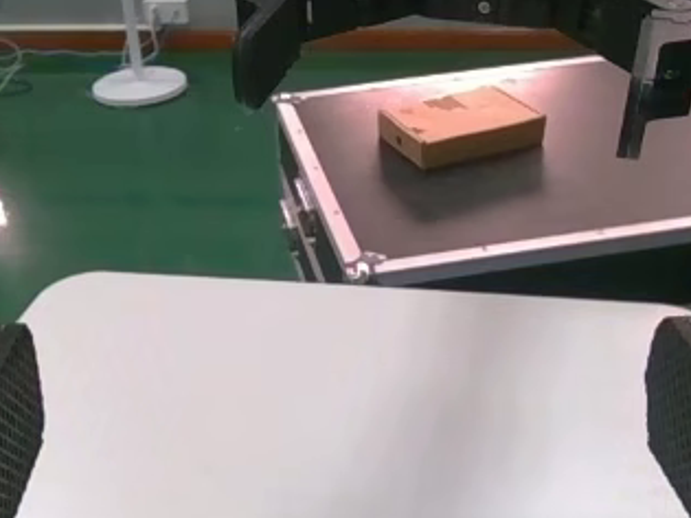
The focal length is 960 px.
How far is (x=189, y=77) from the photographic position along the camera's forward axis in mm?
3510

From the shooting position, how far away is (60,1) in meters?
3.637

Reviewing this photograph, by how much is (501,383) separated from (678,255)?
0.807 meters

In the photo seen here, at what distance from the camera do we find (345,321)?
812 mm

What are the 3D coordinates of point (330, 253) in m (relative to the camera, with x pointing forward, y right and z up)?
(1.472, -0.027, 0.007)

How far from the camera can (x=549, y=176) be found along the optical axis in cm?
158.6

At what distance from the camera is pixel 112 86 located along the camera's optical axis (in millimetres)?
3278

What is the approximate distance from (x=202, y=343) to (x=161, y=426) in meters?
0.106

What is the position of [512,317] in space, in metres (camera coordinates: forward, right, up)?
(0.819, 0.139, -0.050)

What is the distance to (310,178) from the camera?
1.606 m

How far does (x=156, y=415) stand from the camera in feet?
2.290

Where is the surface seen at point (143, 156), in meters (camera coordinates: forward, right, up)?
(2.925, -0.627, 0.312)

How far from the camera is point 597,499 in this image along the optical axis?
63.9cm

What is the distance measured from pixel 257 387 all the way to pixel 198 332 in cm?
8.8

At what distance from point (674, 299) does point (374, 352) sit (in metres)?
0.873

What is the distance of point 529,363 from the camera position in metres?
0.766

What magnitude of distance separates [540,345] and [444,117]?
37.55 inches
